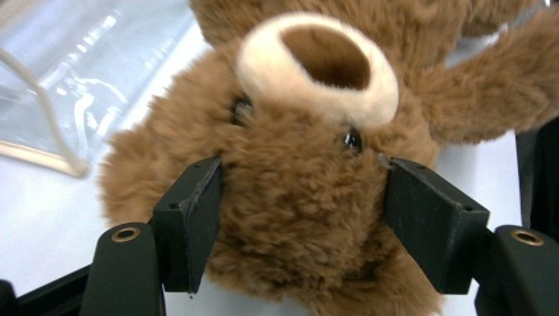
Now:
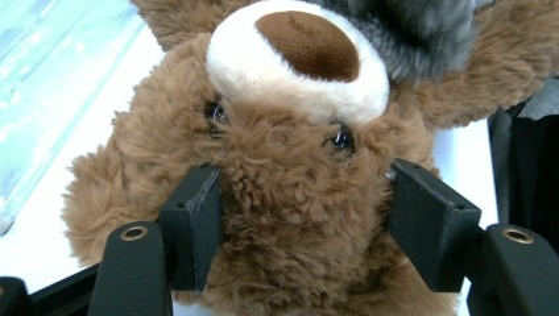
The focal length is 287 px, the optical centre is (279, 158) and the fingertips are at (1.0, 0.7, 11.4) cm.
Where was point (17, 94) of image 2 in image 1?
[92, 67]
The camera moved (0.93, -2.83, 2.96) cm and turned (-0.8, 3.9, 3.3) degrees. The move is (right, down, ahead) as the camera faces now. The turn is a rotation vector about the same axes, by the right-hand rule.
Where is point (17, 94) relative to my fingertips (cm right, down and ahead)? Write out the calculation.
Same point in image 1: (92, 67)
Lens distortion: small
Without the rotation = (92, 67) rotated by (0.8, -3.9, -3.3) degrees = (56, 70)
Shift in x = 56 - 17 = 39 px
Pixels from centre = 56 - 279 = -223 px
Depth = (focal length * move right - pixels from centre * move ahead) / shift = (287 * 0.93 - (-223) * 2.96) / 39 = (266.91 - (-660.08)) / 39 = 926.99 / 39 = 23.8 cm
Right of the camera ~ -21.9 cm
Down from the camera ~ -5.4 cm
From the fingertips = (right, down, depth) - fingertips = (-21.9, -5.4, 23.8) - (1.0, 0.7, 11.4) = (-22.9, -6.1, 12.4) cm
Is that point where the fingertips would close? no
